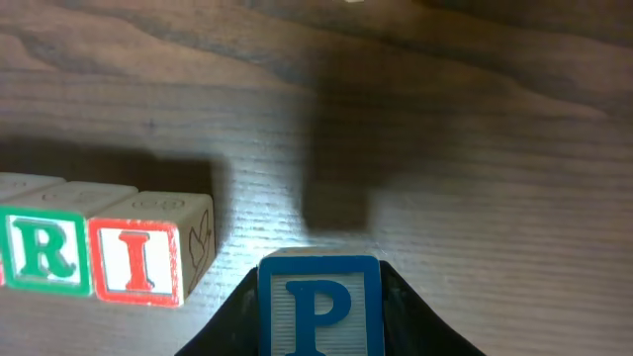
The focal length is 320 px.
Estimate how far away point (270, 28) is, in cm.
11.2
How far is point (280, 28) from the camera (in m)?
0.111
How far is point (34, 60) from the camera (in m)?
0.119
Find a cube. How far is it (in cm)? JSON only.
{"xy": [152, 241], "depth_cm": 9.9}
